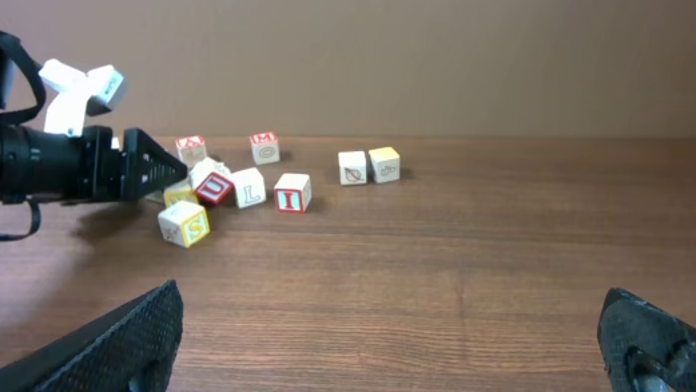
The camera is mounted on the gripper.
Input: In the camera's frame, what displacement brings the lettered cube located at (183,220) to where the plain-faced cube located at (385,158) is? Give left/right, up/down and forward/back. Roughly is fine.
Output: 7 inches right, 2 inches up, 4 inches forward.
Input: To land on the lettered cube located at (183,220), should the cream cube located at (352,158) move up or down on screen?
Output: Down.
Input: In the picture, would the cream cube located at (352,158) be moved right or left to get to the lettered cube located at (183,220)?
Output: Left.
Input: Considering the gripper fingers open to 3.9 inches, is the lettered cube located at (183,220) narrow enough to fit between them? Write 1 for yes and 0 for no.
Output: 1
